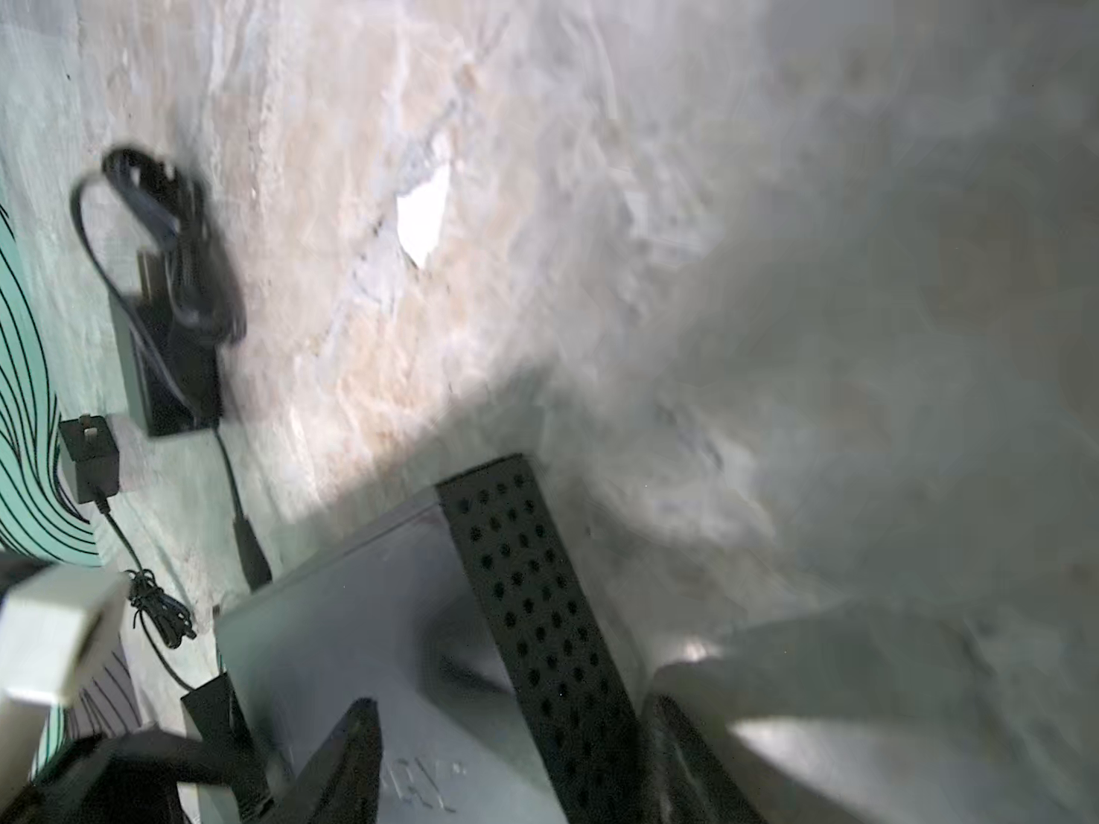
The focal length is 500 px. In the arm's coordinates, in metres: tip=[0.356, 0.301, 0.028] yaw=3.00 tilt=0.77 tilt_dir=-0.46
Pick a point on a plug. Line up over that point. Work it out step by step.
Plug: pixel (250, 553)
Where the gripper would land: (565, 669)
Offset right in the image: about -0.157 m
Offset up in the image: about -0.023 m (measured in the arm's xy plane; from this camera angle, the point appears above the landing spot)
Image right, in the arm's axes = (cos(yaw), sin(yaw)) = (cos(3.00), sin(3.00)) = (-0.990, 0.141)
Image up, in the arm's axes = (-sin(yaw), cos(yaw)) = (-0.141, -0.990)
Move = offset right * image right + offset up * image up = -0.157 * (-0.990, 0.141) + (-0.023) * (-0.141, -0.990) = (0.159, 0.001) m
Target = tip + move = (0.356, 0.301) + (0.159, 0.001) = (0.515, 0.302) m
Length of the move = sqrt(0.159^2 + 0.001^2) = 0.159 m
Lined up to begin with (within 0.02 m)? 0.159 >= 0.02, so no
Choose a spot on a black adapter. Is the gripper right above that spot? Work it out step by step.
Black adapter: pixel (174, 363)
Where the gripper would land: (565, 669)
Offset right in the image: about -0.172 m
Offset up in the image: about 0.051 m
Image right, in the arm's axes = (cos(yaw), sin(yaw)) = (cos(3.00), sin(3.00)) = (-0.990, 0.141)
Image up, in the arm's axes = (-sin(yaw), cos(yaw)) = (-0.141, -0.990)
Move = offset right * image right + offset up * image up = -0.172 * (-0.990, 0.141) + 0.051 * (-0.141, -0.990) = (0.163, -0.075) m
Target = tip + move = (0.356, 0.301) + (0.163, -0.075) = (0.519, 0.226) m
Length of the move = sqrt(0.163^2 + (-0.075)^2) = 0.179 m
Lined up (within 0.02 m)? 0.179 >= 0.02, so no
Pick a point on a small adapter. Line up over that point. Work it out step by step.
Small adapter: pixel (88, 456)
Where the gripper would land: (565, 669)
Offset right in the image: about -0.377 m
Offset up in the image: about -0.021 m (measured in the arm's xy plane; from this camera angle, the point appears above the landing spot)
Image right, in the arm's axes = (cos(yaw), sin(yaw)) = (cos(3.00), sin(3.00)) = (-0.990, 0.141)
Image up, in the arm's axes = (-sin(yaw), cos(yaw)) = (-0.141, -0.990)
Move = offset right * image right + offset up * image up = -0.377 * (-0.990, 0.141) + (-0.021) * (-0.141, -0.990) = (0.376, -0.032) m
Target = tip + move = (0.356, 0.301) + (0.376, -0.032) = (0.732, 0.269) m
Length of the move = sqrt(0.376^2 + (-0.032)^2) = 0.377 m
Lined up to begin with (within 0.02 m)? 0.377 >= 0.02, so no
